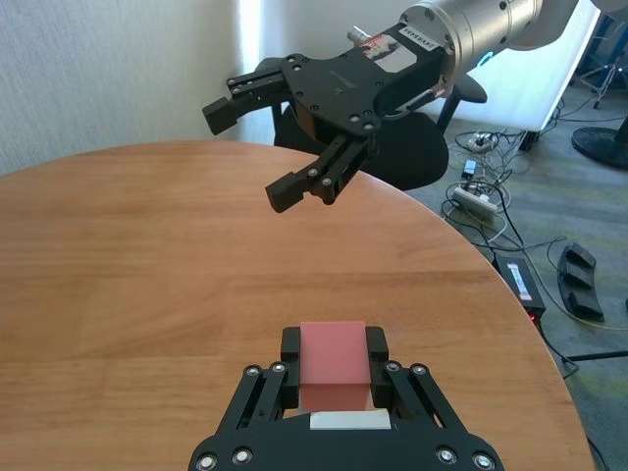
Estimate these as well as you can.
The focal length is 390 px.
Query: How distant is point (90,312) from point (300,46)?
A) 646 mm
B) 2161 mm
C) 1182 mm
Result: C
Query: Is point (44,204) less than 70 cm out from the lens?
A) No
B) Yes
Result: B
